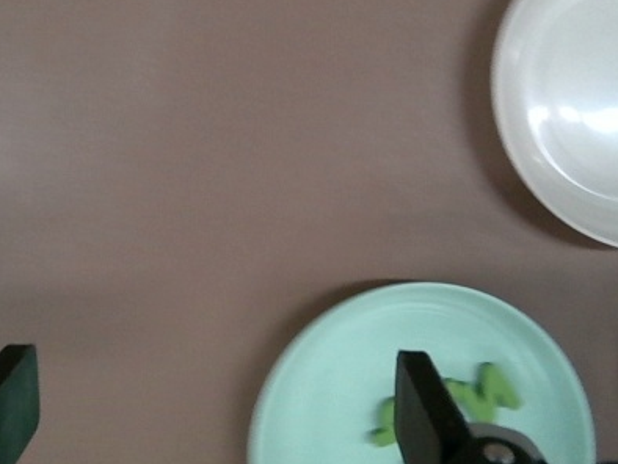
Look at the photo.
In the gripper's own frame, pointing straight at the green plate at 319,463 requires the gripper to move down.
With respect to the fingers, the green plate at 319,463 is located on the right.
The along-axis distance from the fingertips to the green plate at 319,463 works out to 17.8 cm.
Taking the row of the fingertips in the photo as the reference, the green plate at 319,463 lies below it.
